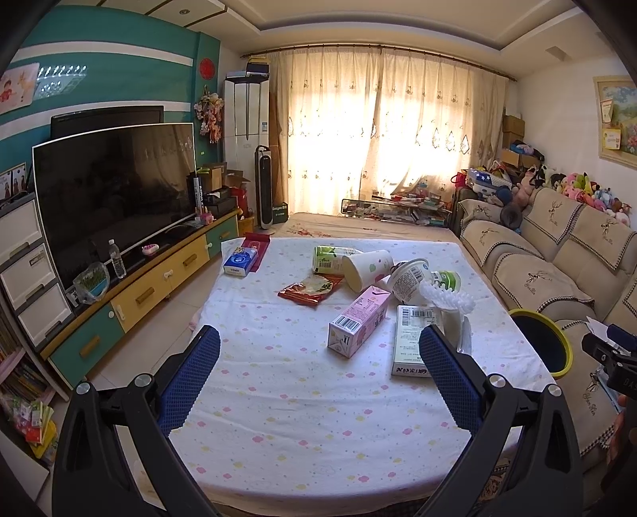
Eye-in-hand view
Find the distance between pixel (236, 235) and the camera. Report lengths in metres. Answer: Roughly 2.26 metres.
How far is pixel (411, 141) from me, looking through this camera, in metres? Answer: Somewhere near 2.48 metres.
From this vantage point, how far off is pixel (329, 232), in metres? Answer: 2.24 metres, roughly.
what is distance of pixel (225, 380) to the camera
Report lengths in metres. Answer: Roughly 0.28 metres from the viewpoint.
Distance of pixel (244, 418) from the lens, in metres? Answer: Looks like 0.24 metres.
